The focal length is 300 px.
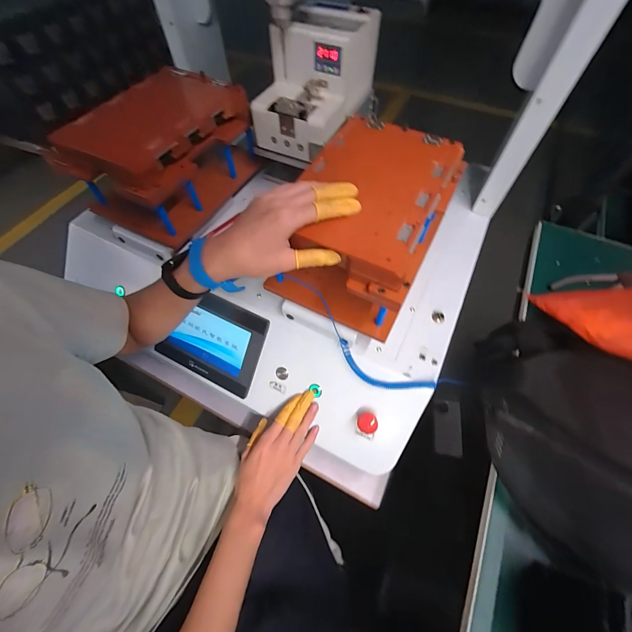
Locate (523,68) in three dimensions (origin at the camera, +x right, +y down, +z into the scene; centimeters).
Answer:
(30.9, -36.8, 45.0)

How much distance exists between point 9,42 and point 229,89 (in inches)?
68.70

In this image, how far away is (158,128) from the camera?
0.431 metres

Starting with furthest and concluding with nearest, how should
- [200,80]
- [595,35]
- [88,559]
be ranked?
[200,80]
[595,35]
[88,559]

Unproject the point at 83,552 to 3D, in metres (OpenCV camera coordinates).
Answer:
(-0.215, 0.219, 0.279)

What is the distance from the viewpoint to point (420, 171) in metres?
0.381

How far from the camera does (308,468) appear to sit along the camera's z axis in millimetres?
552

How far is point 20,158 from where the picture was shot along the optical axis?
1.696 meters

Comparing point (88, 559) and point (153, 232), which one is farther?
point (153, 232)

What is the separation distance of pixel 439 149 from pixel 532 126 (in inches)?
6.88

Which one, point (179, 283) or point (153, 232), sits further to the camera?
point (153, 232)

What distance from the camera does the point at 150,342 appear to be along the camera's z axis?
42.5cm

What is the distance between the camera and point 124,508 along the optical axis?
33.3 centimetres

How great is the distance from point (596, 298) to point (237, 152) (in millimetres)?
619

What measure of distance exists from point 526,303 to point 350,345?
27.6 centimetres

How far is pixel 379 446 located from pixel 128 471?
0.323 m

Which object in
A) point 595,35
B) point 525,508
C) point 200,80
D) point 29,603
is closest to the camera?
point 29,603

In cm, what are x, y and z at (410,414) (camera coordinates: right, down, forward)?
(13.2, 13.8, 42.5)

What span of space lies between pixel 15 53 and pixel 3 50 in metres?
0.044

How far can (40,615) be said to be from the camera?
9.98 inches

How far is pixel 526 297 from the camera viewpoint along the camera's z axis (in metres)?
0.464

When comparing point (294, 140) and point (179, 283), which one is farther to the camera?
point (294, 140)

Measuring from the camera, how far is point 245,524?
39.2cm
